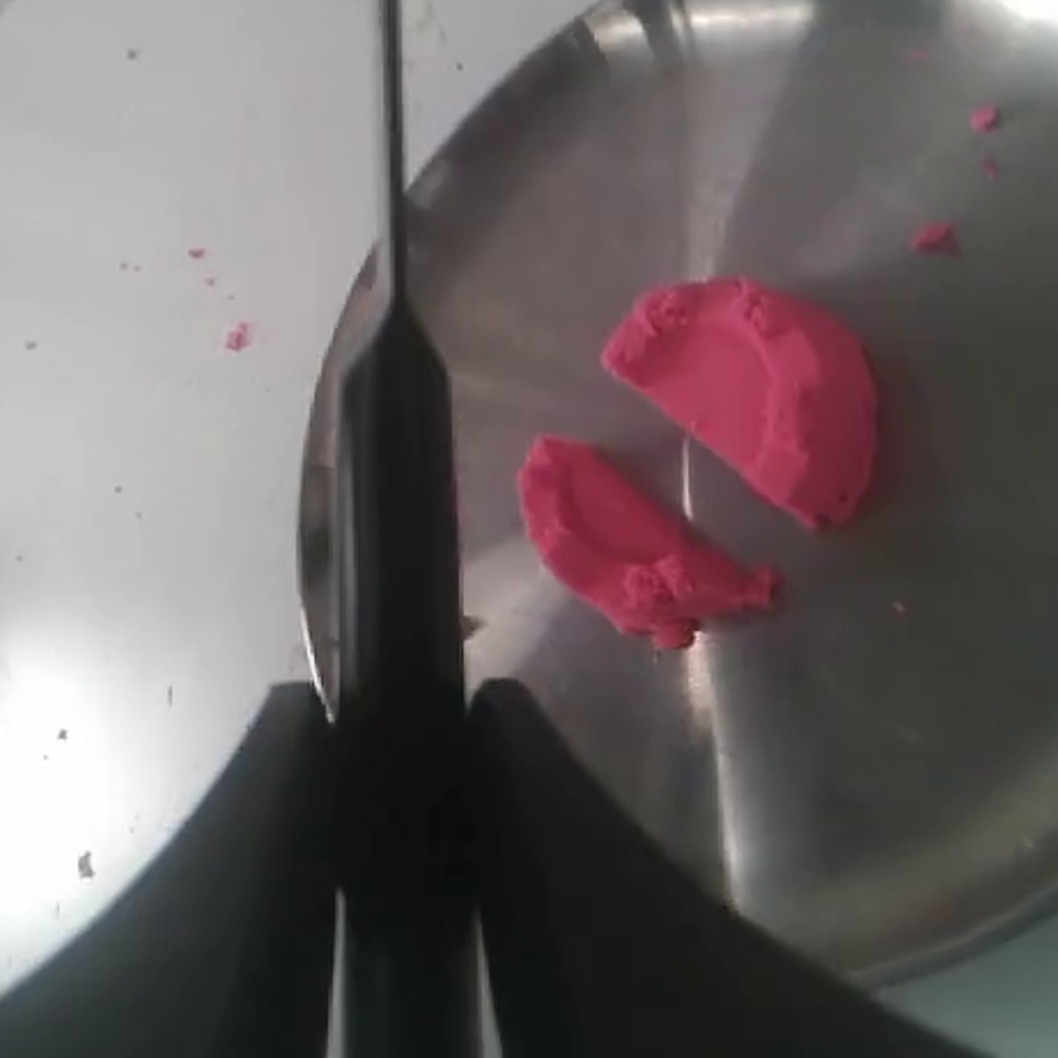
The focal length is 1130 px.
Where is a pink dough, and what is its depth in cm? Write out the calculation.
Pixel: (756, 370)
Endpoints: (655, 289), (872, 467)
Span in pixels = sqrt((872 - 655)**2 + (467 - 289)**2) = 281 px
Real span ~ 6.9 cm
Distance = focal length * real span / span in pixels = 1130 * 6.9 / 281 = 27.7 cm
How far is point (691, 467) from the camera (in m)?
0.29
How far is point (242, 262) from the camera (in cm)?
49.2
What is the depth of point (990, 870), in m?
0.22
